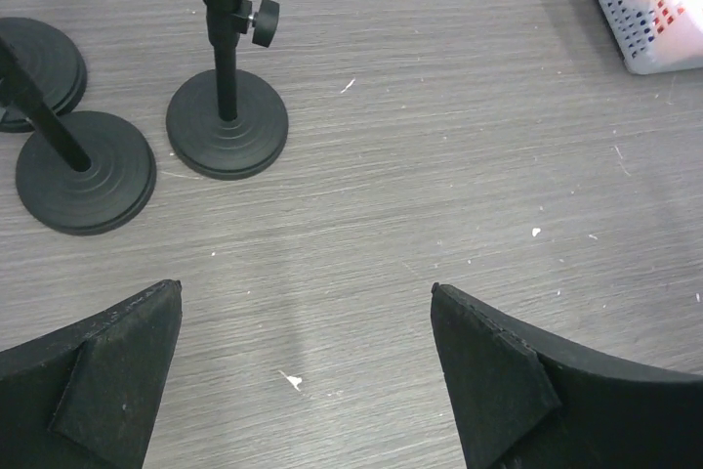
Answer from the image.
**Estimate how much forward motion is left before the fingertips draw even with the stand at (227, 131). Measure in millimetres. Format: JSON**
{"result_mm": 233}

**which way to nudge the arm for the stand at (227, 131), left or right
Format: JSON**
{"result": "left"}

